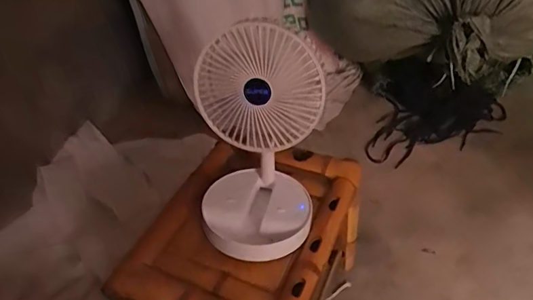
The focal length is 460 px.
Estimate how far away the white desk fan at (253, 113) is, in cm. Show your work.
Edge pixels: (259, 22), (259, 262)
Real size ≈ 31.2 cm
Apparent size = 262 − 22 = 240 px
Depth = focal length × real size ÷ apparent size = 460 × 31.2 ÷ 240 = 59.8 cm
